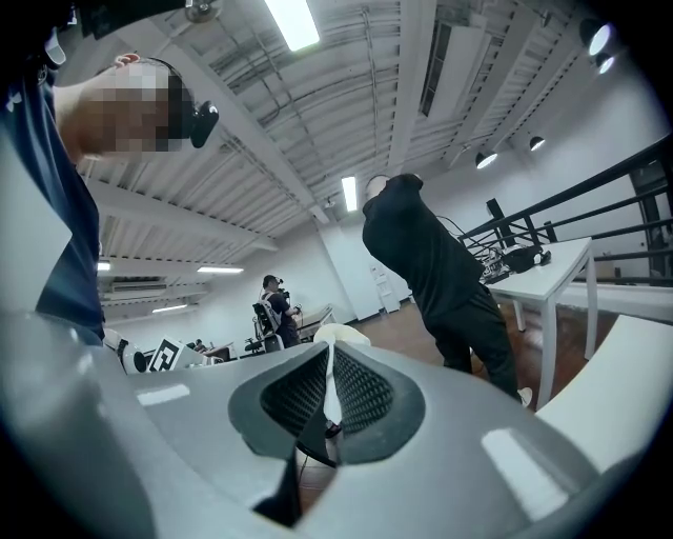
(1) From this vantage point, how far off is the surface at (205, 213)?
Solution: It's roughly 82.2 in from the lens.
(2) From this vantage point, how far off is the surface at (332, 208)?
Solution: It's roughly 155.4 in from the lens.
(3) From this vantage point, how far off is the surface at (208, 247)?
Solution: It's roughly 117.9 in from the lens.
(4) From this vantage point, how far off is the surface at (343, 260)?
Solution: It's roughly 151.7 in from the lens.
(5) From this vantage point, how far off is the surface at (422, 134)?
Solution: It's roughly 88.5 in from the lens.
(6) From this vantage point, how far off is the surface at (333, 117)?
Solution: It's roughly 61.0 in from the lens.
